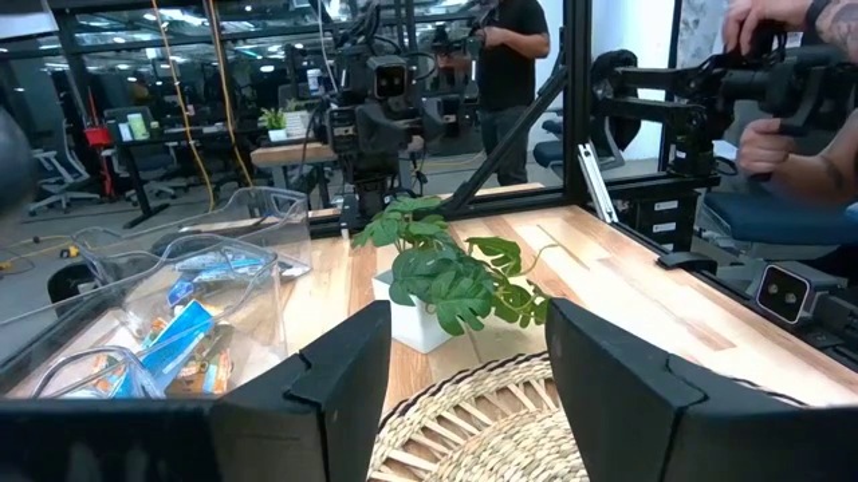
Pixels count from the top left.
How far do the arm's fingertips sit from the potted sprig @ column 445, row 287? about 22.3 cm
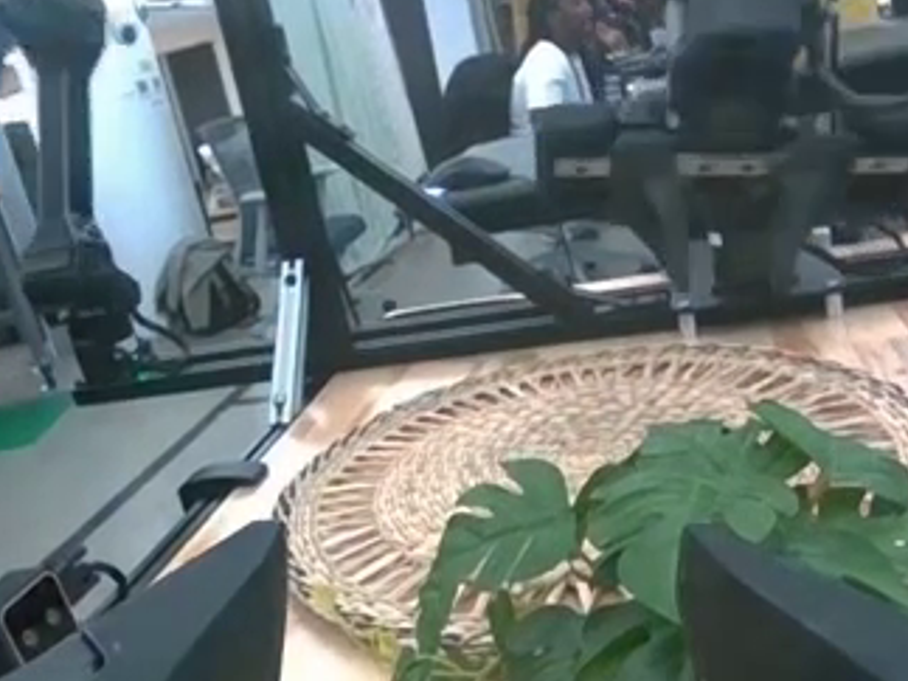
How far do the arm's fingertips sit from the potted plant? about 15.5 cm
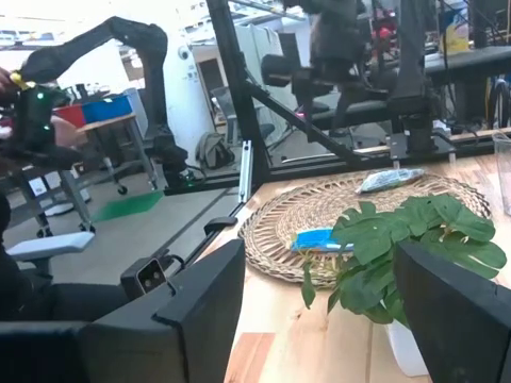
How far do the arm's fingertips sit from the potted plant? about 15.4 cm
